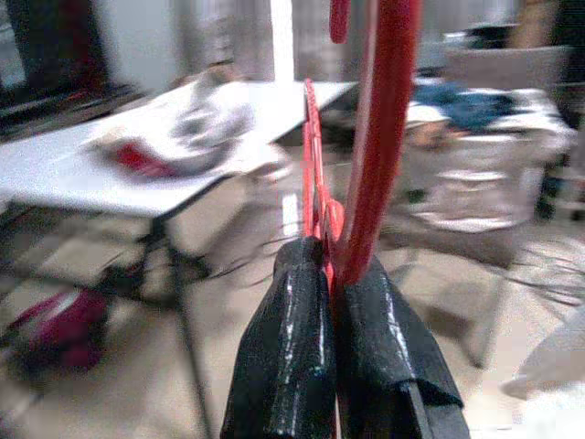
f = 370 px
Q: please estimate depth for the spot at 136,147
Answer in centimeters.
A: 66.3 centimeters
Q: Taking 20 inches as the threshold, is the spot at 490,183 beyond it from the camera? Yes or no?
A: yes
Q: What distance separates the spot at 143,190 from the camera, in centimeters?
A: 64.5 centimeters
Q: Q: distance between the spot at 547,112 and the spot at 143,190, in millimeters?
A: 940 millimeters
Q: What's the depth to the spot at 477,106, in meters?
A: 0.889 meters
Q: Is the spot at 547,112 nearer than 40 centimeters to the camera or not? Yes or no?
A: no
